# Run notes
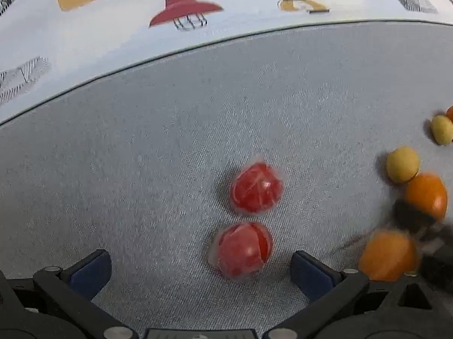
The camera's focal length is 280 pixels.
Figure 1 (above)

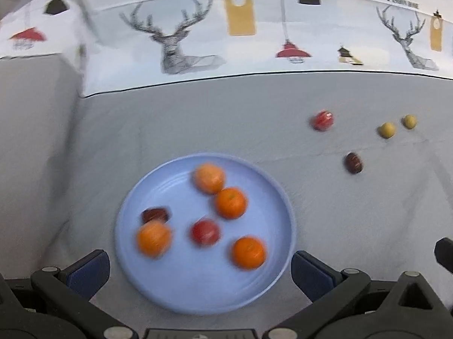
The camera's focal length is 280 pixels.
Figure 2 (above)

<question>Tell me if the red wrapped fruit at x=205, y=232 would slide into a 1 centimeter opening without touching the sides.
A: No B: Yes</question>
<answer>A</answer>
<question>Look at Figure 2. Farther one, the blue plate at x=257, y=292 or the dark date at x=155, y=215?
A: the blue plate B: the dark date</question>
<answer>B</answer>
